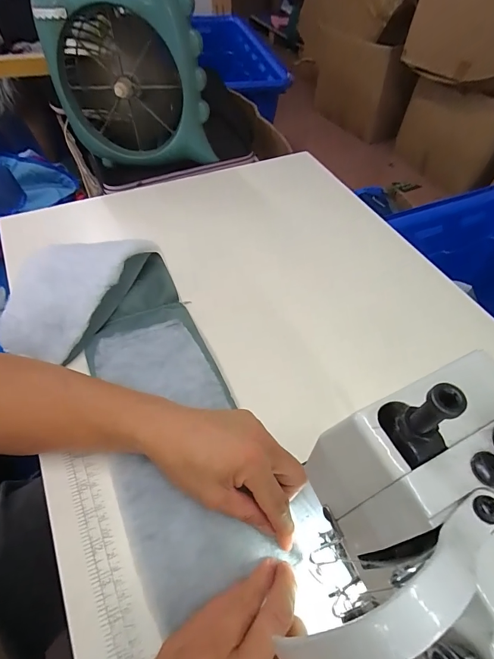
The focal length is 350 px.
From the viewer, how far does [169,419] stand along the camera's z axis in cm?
27.7

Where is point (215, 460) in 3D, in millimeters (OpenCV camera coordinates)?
(-23, 98, 251)

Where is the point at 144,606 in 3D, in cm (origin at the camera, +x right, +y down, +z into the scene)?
(-7.8, 21.0, 25.1)

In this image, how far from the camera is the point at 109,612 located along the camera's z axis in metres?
0.247

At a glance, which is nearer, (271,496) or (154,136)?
(271,496)

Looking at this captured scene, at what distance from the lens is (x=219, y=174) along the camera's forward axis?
0.623 m

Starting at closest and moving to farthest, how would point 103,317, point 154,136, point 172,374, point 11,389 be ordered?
1. point 11,389
2. point 172,374
3. point 103,317
4. point 154,136

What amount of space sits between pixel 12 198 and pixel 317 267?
2.248 ft

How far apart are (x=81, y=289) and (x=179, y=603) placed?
308 millimetres

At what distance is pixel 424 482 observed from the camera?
10.3cm

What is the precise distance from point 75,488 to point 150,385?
0.359 feet

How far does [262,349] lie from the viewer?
58.1 centimetres

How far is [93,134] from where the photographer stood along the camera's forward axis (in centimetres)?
62.9

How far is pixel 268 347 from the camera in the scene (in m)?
0.579

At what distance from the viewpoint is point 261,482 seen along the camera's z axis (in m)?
0.247

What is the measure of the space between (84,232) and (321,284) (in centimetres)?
38.0

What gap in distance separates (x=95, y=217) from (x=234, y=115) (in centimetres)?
49.9

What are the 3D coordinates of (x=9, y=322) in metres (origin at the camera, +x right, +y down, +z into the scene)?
(-0.260, -0.006, 0.387)

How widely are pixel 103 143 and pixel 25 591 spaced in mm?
686

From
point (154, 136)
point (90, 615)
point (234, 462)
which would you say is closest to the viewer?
point (234, 462)

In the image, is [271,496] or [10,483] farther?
[10,483]

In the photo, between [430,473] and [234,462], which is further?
[234,462]

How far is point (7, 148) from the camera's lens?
949mm
